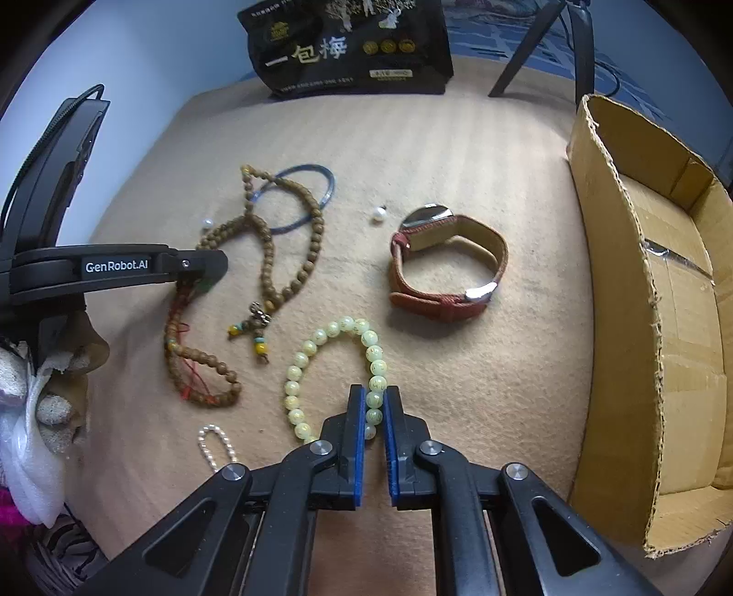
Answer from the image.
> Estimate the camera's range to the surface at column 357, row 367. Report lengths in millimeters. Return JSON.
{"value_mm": 135}
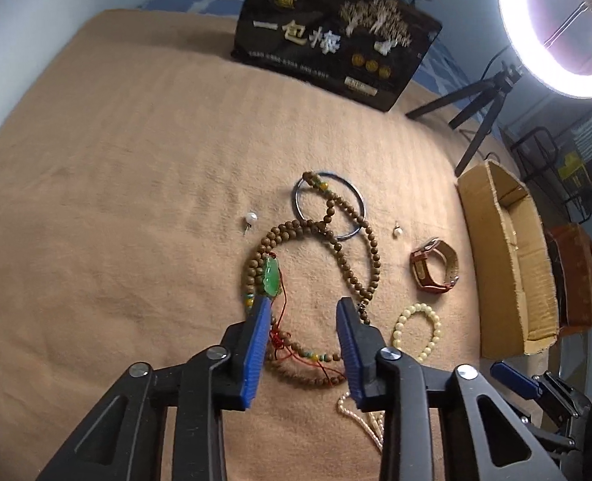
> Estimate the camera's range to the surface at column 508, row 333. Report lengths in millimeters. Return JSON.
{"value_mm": 201}
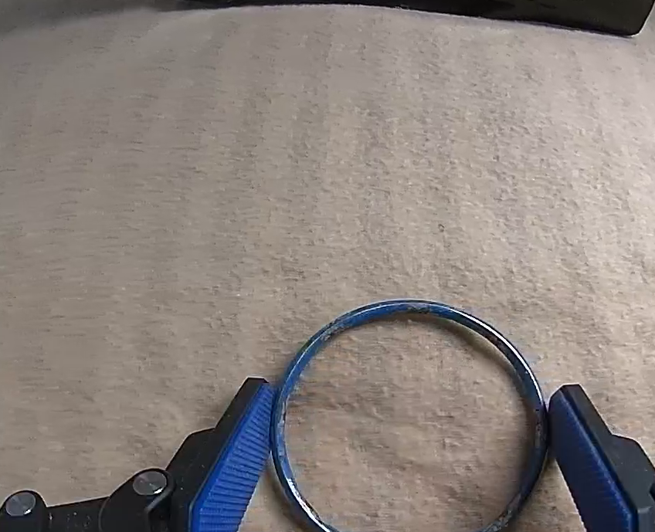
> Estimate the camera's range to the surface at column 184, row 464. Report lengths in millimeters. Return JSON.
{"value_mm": 86}
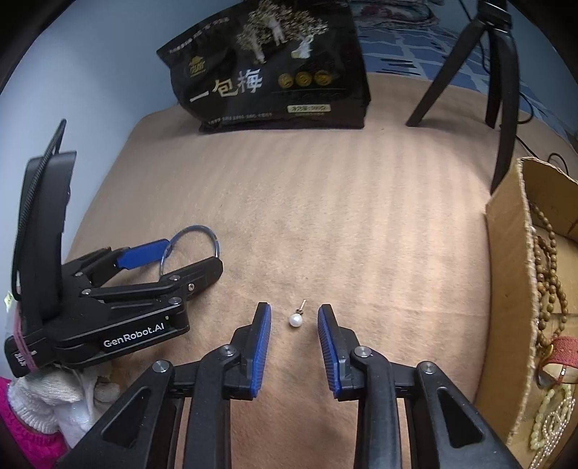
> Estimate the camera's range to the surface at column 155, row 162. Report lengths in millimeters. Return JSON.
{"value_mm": 286}
